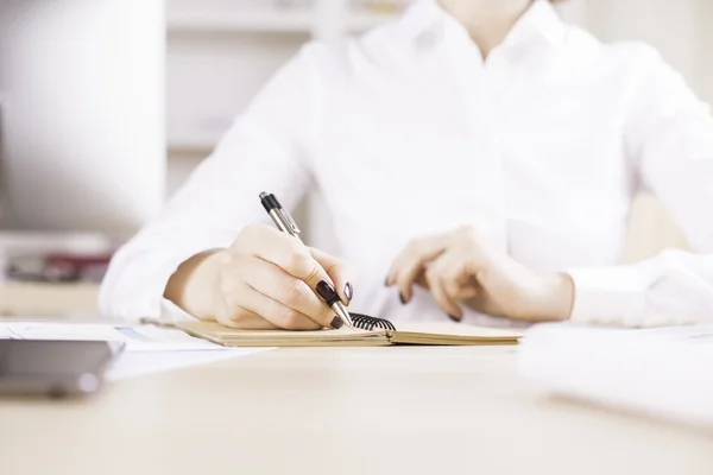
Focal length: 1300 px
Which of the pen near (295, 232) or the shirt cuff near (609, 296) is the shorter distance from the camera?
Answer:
the pen
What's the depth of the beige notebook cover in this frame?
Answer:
about 92cm
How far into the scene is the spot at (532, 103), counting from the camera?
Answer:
about 145cm
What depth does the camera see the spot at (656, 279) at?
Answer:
about 122cm
